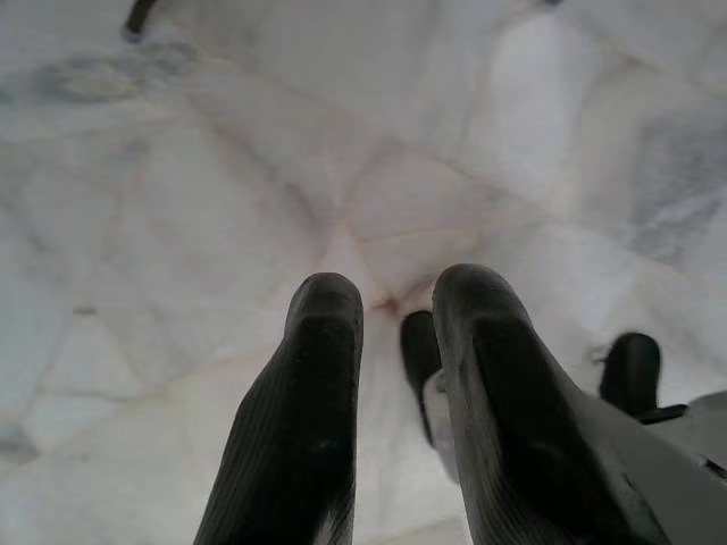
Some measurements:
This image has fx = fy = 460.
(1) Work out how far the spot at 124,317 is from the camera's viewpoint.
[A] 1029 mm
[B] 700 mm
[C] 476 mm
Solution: [B] 700 mm
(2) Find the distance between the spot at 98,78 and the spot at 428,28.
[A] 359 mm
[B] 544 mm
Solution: [B] 544 mm
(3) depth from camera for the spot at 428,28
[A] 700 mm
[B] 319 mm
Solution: [A] 700 mm
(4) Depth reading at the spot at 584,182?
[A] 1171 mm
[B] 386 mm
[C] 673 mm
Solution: [C] 673 mm
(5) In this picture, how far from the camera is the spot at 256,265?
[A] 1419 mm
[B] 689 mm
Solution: [B] 689 mm
